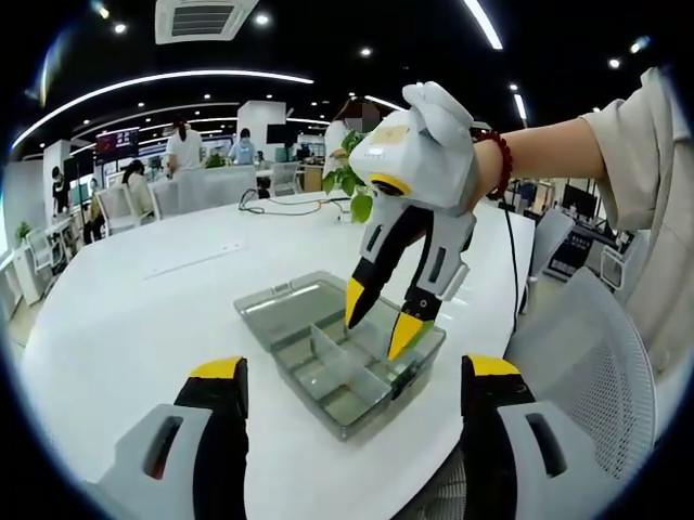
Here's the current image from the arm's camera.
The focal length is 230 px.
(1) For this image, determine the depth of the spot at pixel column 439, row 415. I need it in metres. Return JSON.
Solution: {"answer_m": 0.184}
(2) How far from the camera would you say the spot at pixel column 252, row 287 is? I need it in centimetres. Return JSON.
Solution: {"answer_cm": 38.2}
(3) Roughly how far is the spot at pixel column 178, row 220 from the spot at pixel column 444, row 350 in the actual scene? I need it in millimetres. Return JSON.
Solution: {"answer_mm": 1031}
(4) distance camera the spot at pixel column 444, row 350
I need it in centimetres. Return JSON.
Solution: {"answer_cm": 27.3}
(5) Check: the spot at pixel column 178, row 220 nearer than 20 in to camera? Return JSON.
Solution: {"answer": false}
